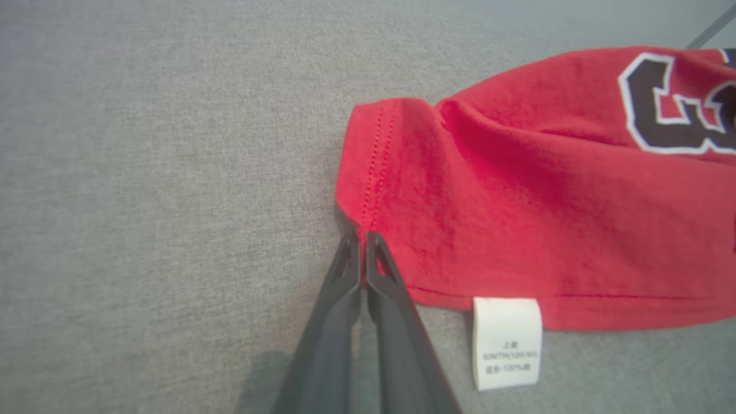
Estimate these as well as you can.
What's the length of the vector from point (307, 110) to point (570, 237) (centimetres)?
13.1 centimetres

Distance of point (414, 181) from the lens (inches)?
4.5 inches

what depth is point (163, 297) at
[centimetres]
8.8 centimetres

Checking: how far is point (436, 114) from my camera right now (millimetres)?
118 millimetres

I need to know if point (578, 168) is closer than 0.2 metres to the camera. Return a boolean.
true

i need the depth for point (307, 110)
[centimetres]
14.0 centimetres

